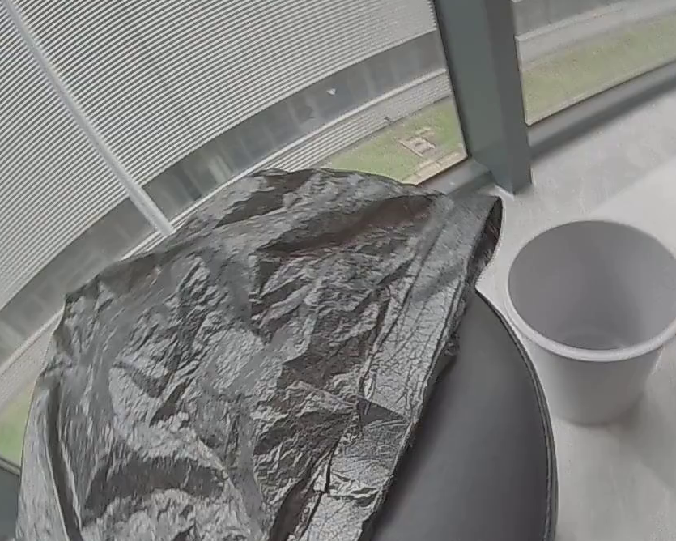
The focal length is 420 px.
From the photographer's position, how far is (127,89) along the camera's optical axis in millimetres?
667

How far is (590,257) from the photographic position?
517 millimetres

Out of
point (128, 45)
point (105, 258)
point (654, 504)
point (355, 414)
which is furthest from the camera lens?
point (105, 258)

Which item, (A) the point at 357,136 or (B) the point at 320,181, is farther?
(A) the point at 357,136

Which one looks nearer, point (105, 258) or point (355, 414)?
point (355, 414)

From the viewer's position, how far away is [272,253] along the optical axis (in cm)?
23.5

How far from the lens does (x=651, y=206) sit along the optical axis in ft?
2.43

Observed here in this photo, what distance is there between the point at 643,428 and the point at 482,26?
0.75 m

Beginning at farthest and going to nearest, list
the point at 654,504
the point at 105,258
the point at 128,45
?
1. the point at 105,258
2. the point at 128,45
3. the point at 654,504

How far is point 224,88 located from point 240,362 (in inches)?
26.93

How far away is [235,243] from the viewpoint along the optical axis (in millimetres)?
248

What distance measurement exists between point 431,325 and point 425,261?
0.04m

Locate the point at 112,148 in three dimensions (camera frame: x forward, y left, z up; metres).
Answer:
(0.710, 0.392, 0.212)

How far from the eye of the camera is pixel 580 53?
98.9 centimetres

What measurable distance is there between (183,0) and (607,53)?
1.12 m

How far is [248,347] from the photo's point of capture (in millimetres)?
186

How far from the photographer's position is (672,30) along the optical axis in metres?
1.02

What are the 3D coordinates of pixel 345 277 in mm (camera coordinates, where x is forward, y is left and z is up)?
(214, -4, -3)

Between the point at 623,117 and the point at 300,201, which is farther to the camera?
the point at 623,117

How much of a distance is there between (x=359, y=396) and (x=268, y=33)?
737 millimetres

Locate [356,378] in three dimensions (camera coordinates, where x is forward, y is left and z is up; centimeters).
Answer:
(16.2, -0.6, -4.2)

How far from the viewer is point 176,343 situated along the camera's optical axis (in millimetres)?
205

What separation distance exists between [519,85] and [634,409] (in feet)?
2.19
